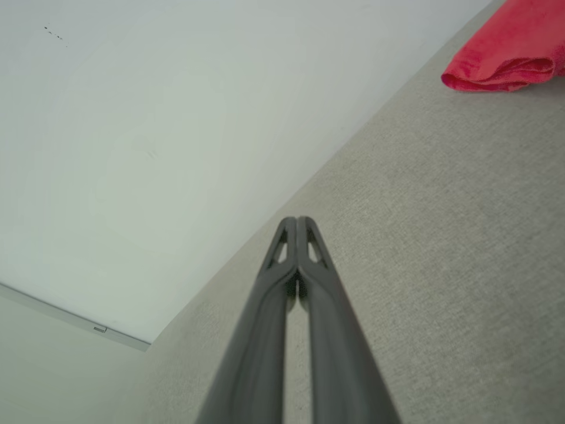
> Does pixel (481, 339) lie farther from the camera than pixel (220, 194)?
no
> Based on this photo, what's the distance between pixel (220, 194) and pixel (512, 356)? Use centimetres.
63.2 cm
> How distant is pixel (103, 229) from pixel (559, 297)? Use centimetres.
86.8 cm
